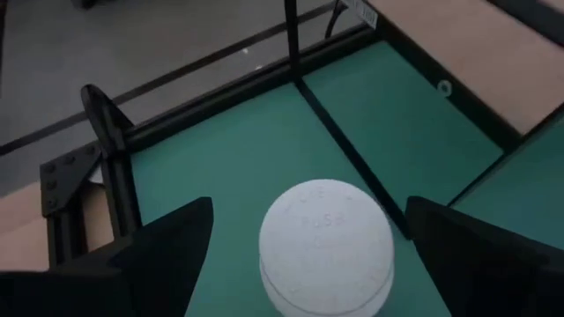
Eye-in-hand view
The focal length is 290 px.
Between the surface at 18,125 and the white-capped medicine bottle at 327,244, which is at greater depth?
The more distant is the surface at 18,125.
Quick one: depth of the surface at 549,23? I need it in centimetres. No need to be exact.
It's roughly 12 cm from the lens.
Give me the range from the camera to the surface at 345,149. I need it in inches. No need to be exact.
That's 11 in.
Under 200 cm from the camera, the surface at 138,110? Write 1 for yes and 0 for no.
1
